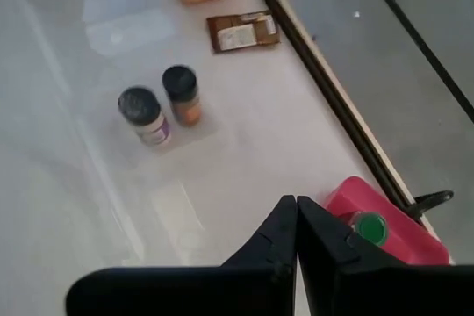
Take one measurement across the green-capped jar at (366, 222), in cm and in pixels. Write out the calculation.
Physical size ≈ 4.5 cm
Opposite edges: (354, 215), (386, 235)
Size in pixels = √((386 - 354)² + (235 - 215)²) = 38 px
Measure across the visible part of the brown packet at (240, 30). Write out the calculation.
Physical size ≈ 12.2 cm
Opposite edges: (210, 35), (276, 25)
Size in pixels = √((276 - 210)² + (35 - 25)²) = 67 px
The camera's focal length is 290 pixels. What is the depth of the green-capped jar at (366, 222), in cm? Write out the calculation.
Distance from the camera = focal length · physical size / size in pixels = 290 · 4.5 / 38 = 34.3 cm
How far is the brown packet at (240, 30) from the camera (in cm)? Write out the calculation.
Distance from the camera = focal length · physical size / size in pixels = 290 · 12.2 / 67 = 52.8 cm
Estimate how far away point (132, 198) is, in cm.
41.7
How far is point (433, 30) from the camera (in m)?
1.819
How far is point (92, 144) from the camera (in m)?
0.429
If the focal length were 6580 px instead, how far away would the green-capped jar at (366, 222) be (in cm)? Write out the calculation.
Distance from the camera = focal length · physical size / size in pixels = 6580 · 4.5 / 38 = 779.2 cm
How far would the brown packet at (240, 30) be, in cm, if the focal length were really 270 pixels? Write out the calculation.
Distance from the camera = focal length · physical size / size in pixels = 270 · 12.2 / 67 = 49.2 cm
